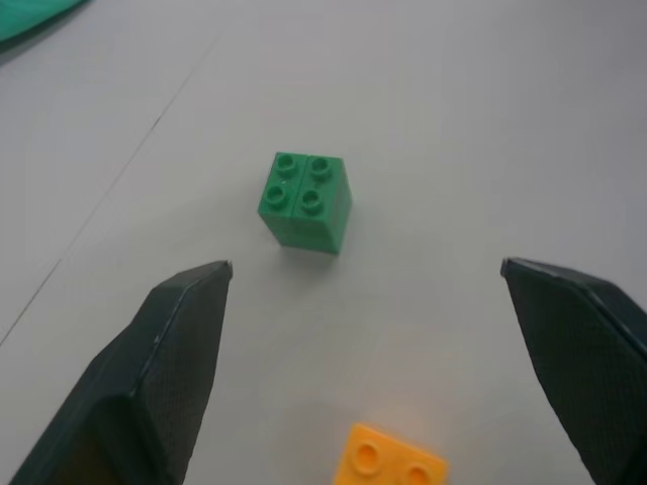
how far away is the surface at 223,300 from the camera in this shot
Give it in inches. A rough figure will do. 4 inches
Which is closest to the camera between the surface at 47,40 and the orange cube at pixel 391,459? the orange cube at pixel 391,459
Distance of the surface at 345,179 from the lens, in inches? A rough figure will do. 8 inches
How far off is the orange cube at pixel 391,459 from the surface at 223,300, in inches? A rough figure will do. 3 inches
